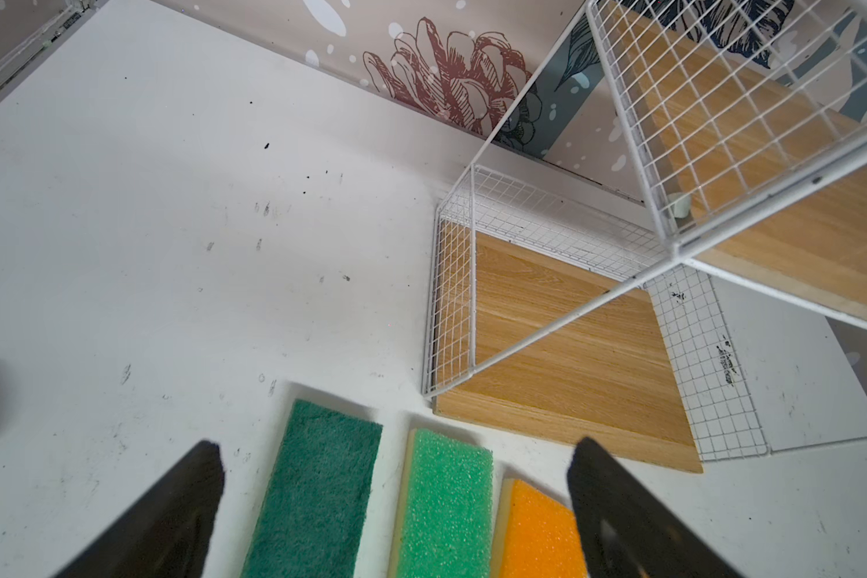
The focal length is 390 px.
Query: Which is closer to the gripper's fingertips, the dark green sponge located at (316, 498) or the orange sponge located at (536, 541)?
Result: The dark green sponge
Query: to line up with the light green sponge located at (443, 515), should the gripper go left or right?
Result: Right
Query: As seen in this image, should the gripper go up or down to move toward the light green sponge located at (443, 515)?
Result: Down
